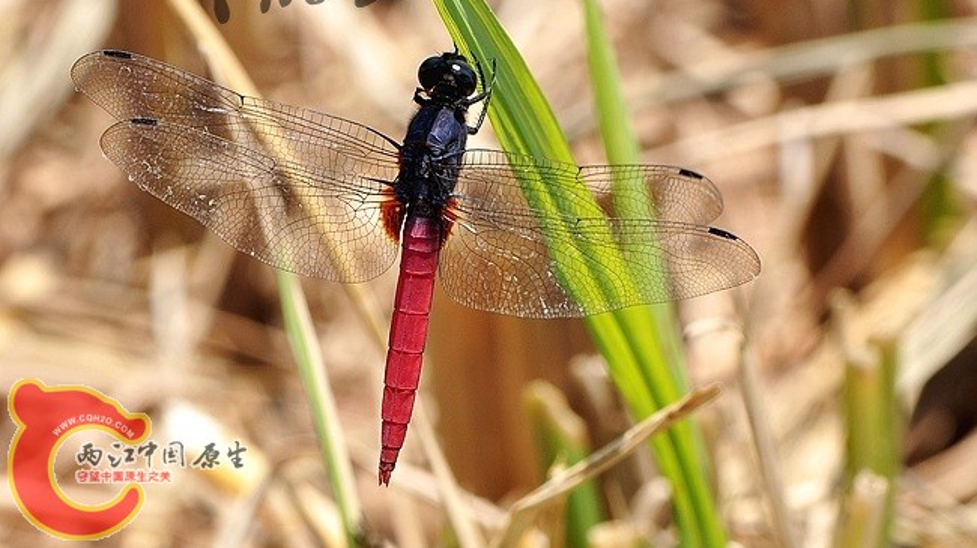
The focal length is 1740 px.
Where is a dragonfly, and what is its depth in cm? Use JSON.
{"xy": [414, 206], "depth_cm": 18.0}
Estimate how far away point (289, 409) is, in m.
0.246
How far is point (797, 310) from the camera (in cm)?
26.4
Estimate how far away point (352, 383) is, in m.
0.251
